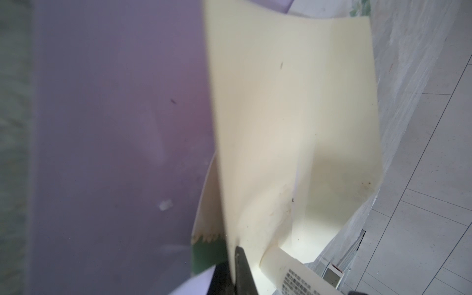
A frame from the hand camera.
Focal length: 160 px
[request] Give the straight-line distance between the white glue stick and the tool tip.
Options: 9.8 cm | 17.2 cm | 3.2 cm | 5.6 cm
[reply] 5.6 cm
